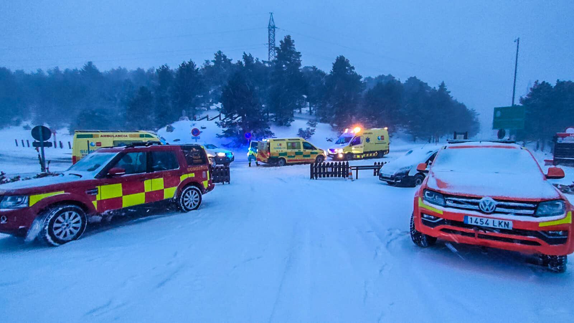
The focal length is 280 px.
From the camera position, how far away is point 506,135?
4897 cm

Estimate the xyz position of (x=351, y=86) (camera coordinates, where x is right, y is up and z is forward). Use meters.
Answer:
(10.49, 12.09, 45.06)

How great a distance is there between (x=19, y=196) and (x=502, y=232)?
6.87 meters

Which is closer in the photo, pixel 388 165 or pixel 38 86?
pixel 388 165

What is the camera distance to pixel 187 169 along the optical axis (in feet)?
22.1

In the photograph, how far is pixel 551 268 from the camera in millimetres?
3535

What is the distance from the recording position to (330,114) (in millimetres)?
41781

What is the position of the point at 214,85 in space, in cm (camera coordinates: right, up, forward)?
(-1587, 1662, 6075)

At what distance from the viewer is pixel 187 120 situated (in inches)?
1624

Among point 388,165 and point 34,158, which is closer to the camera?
point 388,165

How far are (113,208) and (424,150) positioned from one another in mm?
10630

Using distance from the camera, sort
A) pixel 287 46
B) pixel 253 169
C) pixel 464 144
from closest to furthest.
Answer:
1. pixel 464 144
2. pixel 253 169
3. pixel 287 46

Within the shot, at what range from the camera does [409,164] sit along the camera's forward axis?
10195 mm

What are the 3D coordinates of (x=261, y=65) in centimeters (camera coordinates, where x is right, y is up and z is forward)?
(-566, 2129, 6134)

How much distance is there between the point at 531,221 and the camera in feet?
10.8

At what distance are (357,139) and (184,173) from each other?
17.1 m

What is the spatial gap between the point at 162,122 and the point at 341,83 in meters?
27.5

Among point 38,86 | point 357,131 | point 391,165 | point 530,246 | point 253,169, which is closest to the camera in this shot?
point 530,246

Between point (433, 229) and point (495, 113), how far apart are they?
2937cm

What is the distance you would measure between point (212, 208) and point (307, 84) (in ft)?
137

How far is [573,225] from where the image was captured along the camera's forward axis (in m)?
3.29

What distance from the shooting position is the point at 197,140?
109ft

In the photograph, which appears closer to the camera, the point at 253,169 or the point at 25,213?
the point at 25,213
